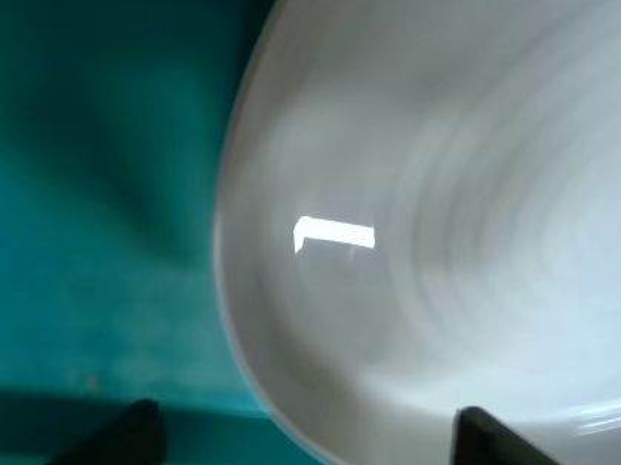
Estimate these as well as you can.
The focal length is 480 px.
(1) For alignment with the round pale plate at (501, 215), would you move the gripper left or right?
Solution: right
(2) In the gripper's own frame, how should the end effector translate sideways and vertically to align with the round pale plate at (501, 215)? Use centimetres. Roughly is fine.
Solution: 4 cm to the right, 3 cm up
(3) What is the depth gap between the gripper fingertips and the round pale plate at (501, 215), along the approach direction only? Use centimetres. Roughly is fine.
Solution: 3 cm
